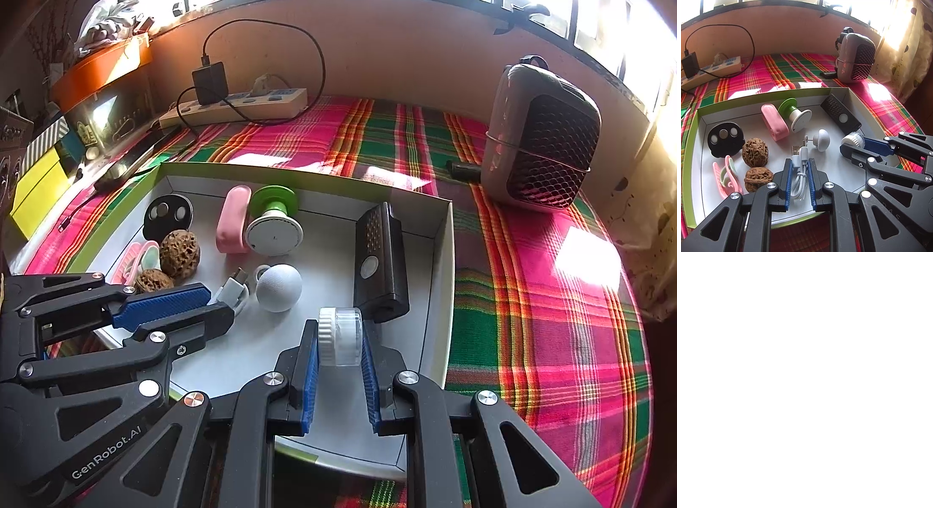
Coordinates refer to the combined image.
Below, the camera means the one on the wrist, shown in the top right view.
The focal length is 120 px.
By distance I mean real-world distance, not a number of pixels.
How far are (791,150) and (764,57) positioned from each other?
347 millimetres

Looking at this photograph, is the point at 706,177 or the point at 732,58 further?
the point at 732,58

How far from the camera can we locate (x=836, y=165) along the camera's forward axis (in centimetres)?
13.6

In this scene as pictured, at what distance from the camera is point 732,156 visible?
0.118 meters

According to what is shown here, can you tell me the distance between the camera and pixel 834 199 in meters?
0.063

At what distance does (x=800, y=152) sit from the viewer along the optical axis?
0.412 feet

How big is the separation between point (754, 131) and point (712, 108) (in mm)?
69

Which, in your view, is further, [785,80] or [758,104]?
[785,80]

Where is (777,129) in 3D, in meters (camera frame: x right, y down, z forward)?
(-0.032, 0.004, 0.130)

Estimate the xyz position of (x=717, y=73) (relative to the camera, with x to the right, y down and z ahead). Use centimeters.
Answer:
(-22.2, -13.8, 21.5)

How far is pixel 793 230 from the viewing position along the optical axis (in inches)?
3.23

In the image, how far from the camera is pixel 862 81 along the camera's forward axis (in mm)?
324

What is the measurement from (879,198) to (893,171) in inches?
1.27

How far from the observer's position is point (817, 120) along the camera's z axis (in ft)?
0.577

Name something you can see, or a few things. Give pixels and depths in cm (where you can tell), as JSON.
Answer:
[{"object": "pink rounded case", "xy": [774, 122], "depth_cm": 13.2}, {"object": "white mushroom-shaped knob", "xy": [821, 140], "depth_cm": 12.9}, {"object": "coiled white USB cable", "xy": [799, 174]}]

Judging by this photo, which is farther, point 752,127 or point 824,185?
point 752,127

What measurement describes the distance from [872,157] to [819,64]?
0.328 metres

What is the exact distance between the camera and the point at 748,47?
1.005ft
